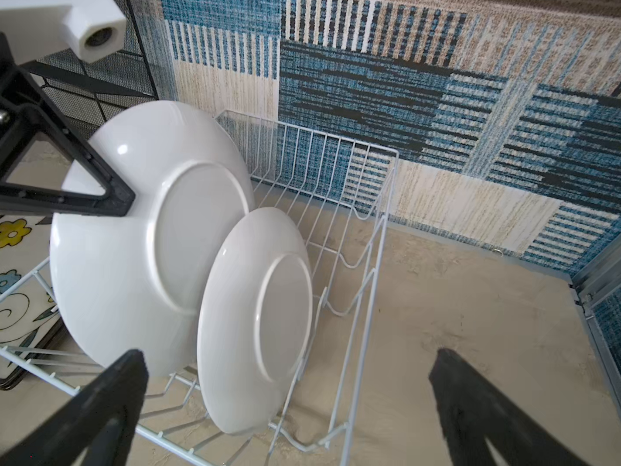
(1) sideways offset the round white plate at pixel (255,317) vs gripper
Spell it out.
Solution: left three centimetres
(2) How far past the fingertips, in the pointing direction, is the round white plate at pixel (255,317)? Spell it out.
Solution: ten centimetres
